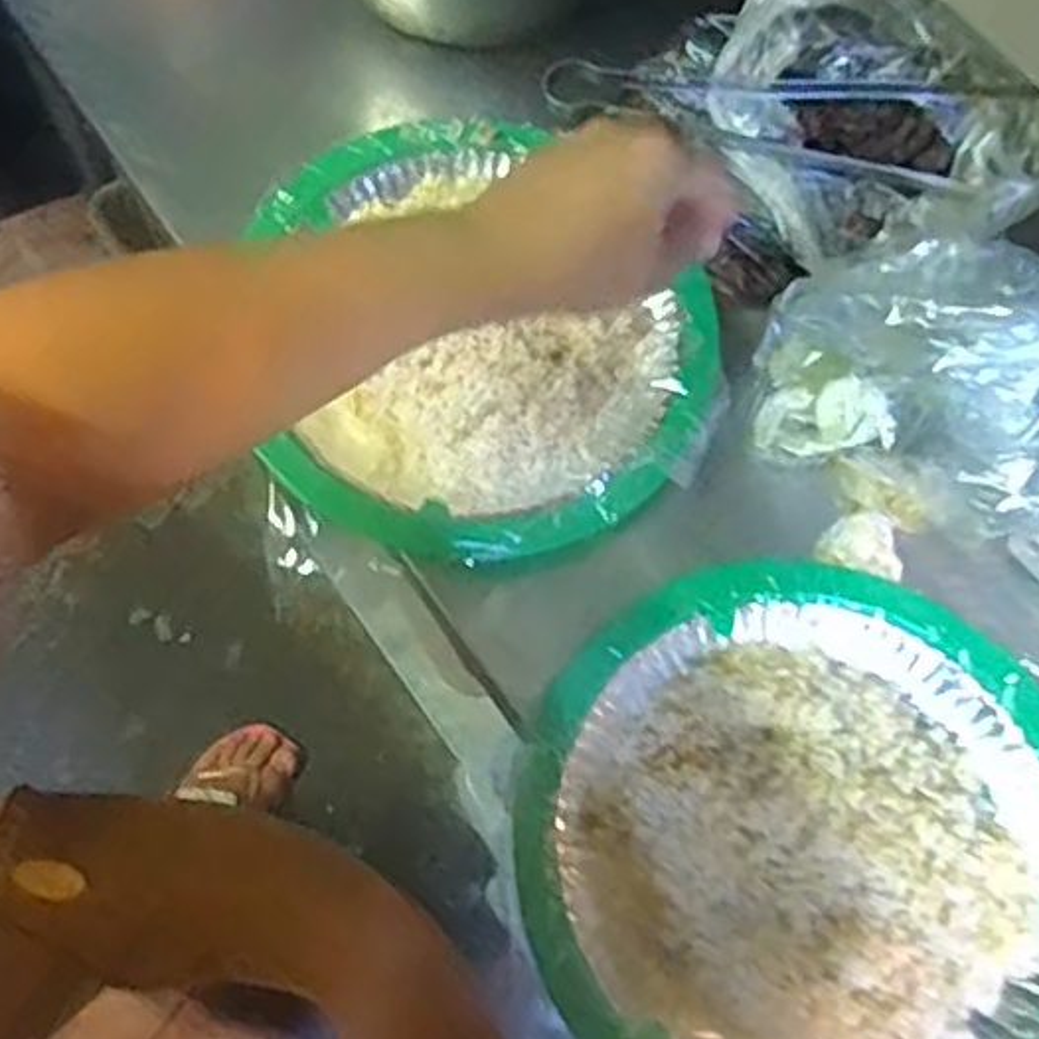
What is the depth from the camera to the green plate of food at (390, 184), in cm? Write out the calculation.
Edges: (258, 449), (701, 446)
Actual size across the view ≈ 23.5 cm
Apparent size = √((701 − 258)² + (449 − 446)²) = 443 px
Focal length ≈ 1100 px
Depth = focal length × actual size / apparent size = 1100 × 23.5 / 443 = 58.4 cm
